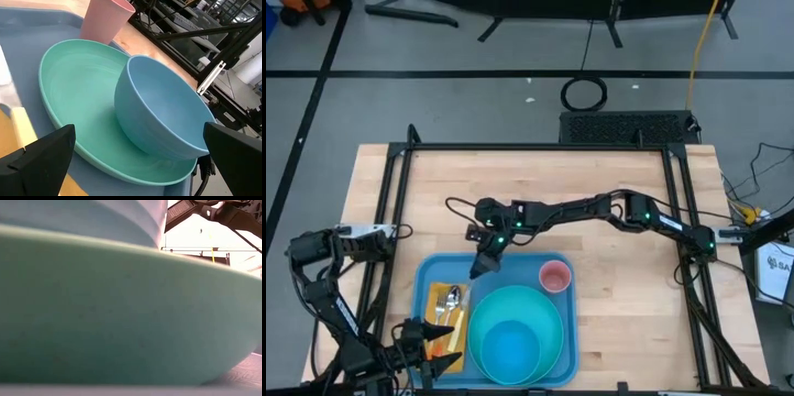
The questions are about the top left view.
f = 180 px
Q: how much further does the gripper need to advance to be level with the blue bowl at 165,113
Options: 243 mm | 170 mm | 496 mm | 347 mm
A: 170 mm
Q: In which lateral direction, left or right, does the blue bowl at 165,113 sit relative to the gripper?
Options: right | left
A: right
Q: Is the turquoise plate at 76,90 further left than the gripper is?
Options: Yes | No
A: Yes
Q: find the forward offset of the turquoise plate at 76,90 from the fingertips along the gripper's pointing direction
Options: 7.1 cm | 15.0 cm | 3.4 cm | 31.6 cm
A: 15.0 cm
